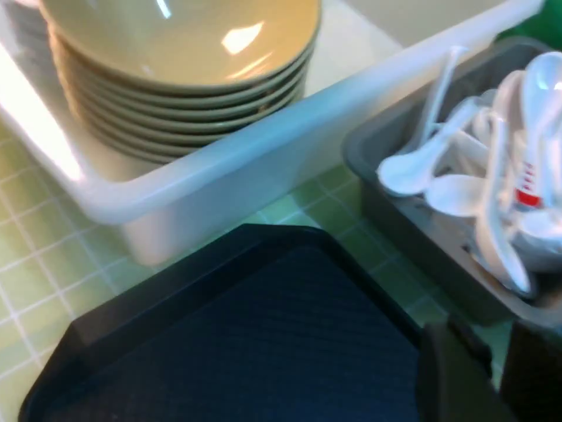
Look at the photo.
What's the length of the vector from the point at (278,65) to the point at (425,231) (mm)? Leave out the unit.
177
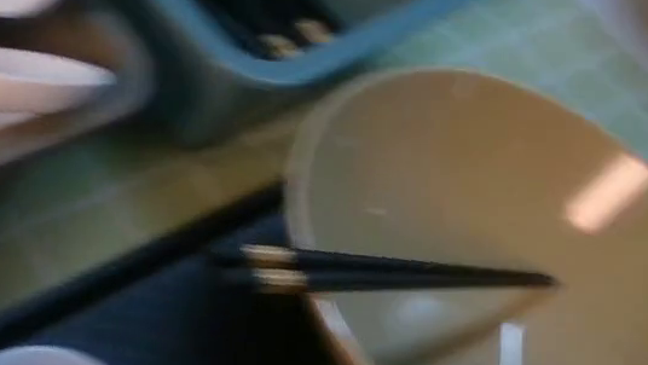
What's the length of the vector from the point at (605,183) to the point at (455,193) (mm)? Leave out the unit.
74
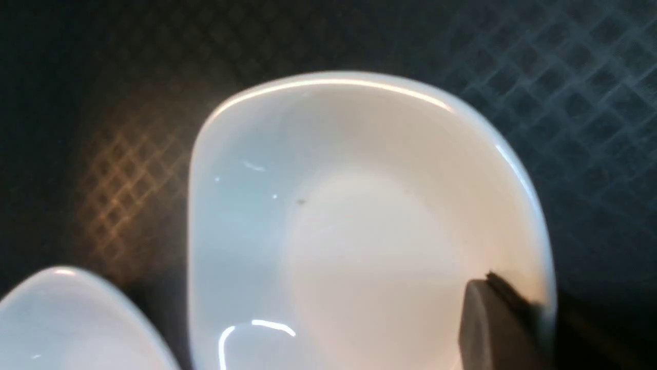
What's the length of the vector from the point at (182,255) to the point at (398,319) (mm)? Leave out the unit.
99
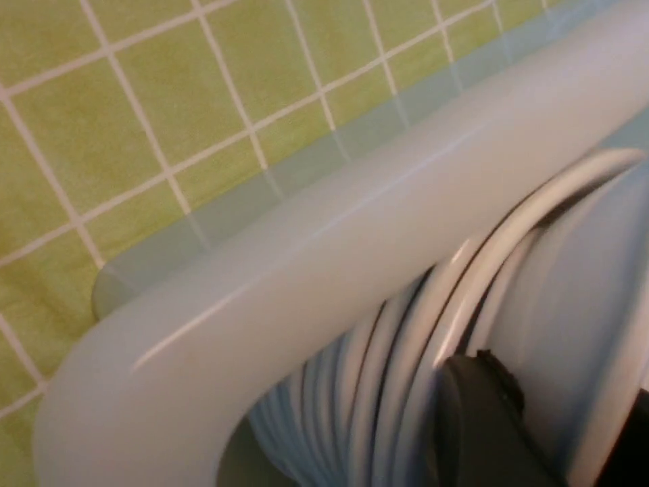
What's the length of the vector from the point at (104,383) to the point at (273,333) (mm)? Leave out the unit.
26
